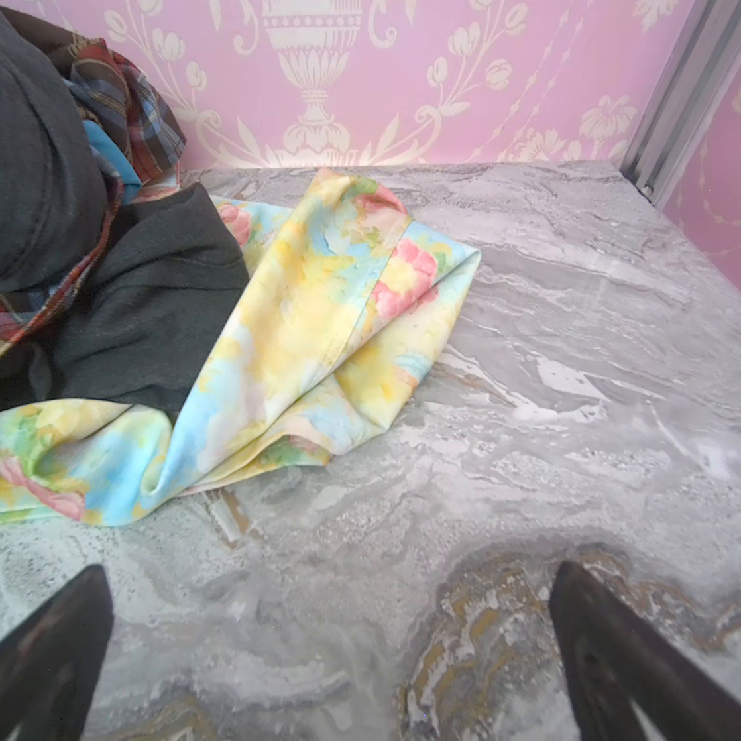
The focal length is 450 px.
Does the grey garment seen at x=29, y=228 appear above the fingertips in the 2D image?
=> Yes.
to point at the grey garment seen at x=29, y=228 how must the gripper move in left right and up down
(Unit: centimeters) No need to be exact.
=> The in-plane displacement between the gripper axis and the grey garment seen at x=29, y=228 amounts to 12 cm left and 4 cm up.
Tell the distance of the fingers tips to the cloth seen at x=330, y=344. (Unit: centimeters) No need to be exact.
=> From the end effector fingertips to the cloth seen at x=330, y=344 it is 13 cm.
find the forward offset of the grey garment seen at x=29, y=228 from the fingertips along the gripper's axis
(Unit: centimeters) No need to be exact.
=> The forward distance from the fingertips along the tool axis to the grey garment seen at x=29, y=228 is 12 cm.
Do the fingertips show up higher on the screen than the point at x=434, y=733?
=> Yes.
